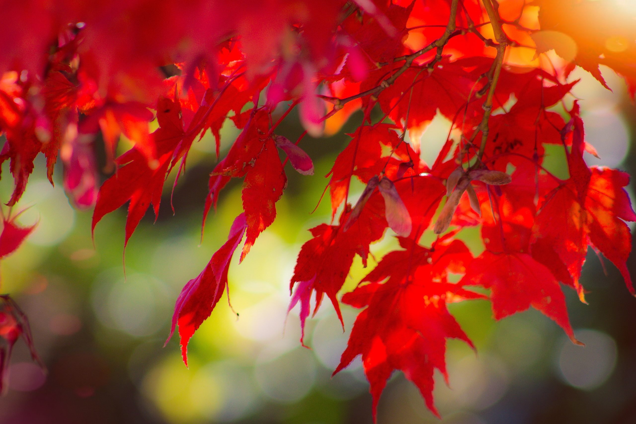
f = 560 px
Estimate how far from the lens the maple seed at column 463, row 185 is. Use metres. 0.145
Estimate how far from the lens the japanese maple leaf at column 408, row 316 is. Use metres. 0.177
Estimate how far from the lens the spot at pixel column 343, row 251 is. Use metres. 0.167
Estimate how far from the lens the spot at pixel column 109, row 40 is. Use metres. 0.100
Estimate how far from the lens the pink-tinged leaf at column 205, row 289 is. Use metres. 0.166
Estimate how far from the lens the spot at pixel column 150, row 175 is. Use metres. 0.160
